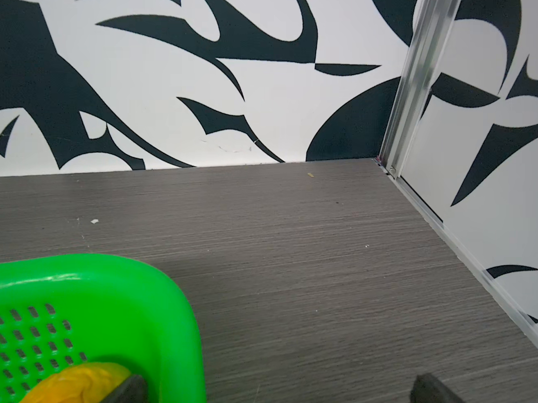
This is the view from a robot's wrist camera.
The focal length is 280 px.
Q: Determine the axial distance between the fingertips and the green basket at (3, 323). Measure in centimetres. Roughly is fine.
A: approx. 4 centimetres
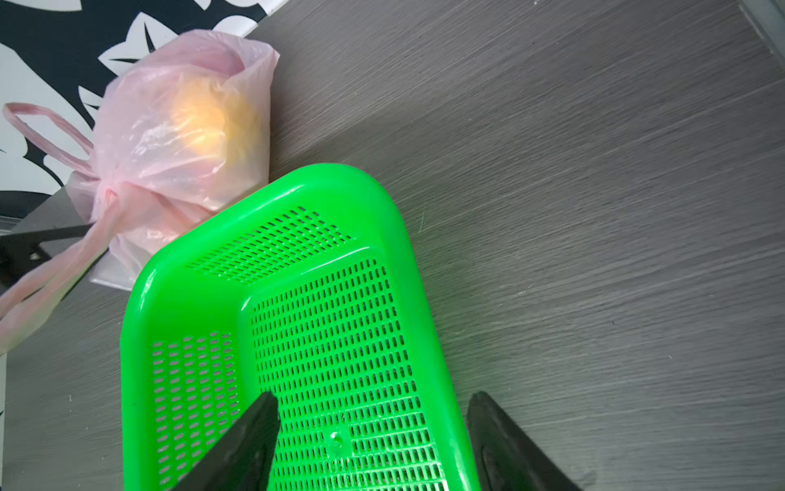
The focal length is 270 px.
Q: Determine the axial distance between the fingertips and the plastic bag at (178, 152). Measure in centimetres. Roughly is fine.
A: approx. 19 centimetres
